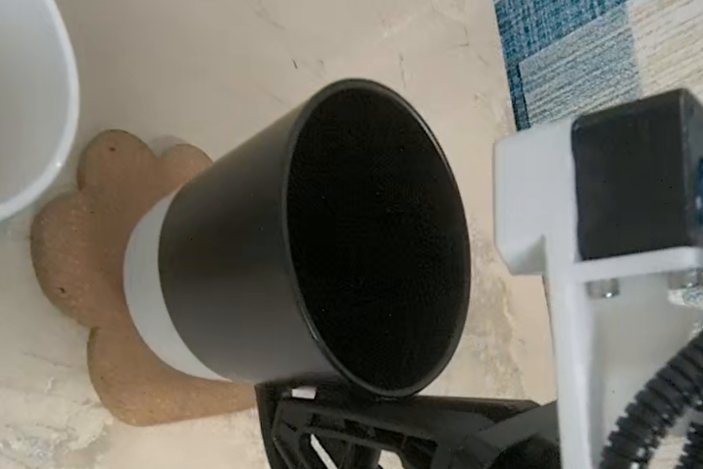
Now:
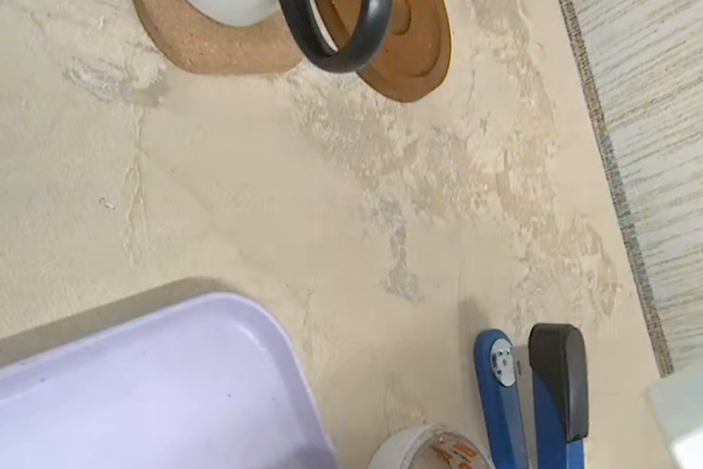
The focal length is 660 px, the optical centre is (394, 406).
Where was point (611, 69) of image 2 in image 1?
hidden
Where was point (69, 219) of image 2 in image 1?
out of view
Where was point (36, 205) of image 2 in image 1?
out of view
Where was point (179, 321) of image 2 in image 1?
out of view
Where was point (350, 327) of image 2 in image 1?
out of view
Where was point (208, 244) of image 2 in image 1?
out of view
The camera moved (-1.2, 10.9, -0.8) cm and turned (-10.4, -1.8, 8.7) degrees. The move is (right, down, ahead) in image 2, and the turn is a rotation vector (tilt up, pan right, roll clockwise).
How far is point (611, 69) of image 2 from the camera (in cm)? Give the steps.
In image 1: hidden, so can't triangulate
Depth ≈ 62.1 cm
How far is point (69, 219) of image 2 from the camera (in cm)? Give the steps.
In image 1: out of view, so can't triangulate
Depth ≈ 24.3 cm
